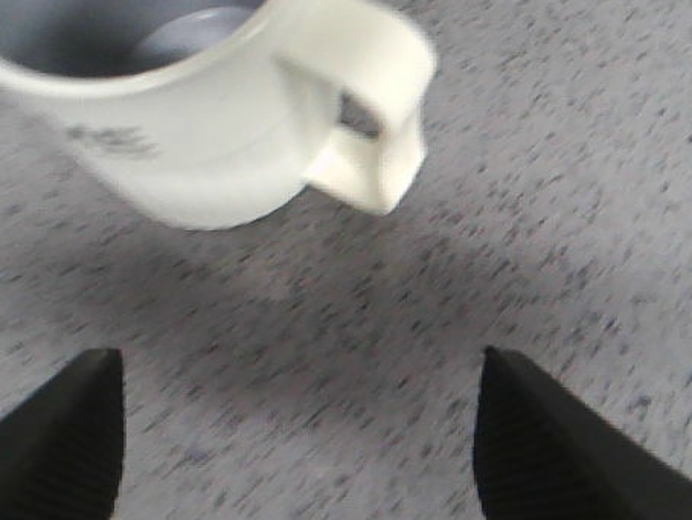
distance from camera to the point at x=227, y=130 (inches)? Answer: About 6.3 in.
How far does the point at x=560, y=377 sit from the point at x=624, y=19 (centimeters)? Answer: Looks like 11.4 cm.
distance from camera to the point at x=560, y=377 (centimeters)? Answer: The point at x=560, y=377 sits about 21.4 cm away.
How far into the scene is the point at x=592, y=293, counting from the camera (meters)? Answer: The camera is 0.219 m from the point at x=592, y=293.
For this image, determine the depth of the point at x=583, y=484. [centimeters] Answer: The camera is 8.3 cm from the point at x=583, y=484.
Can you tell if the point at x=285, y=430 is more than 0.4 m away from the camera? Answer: no
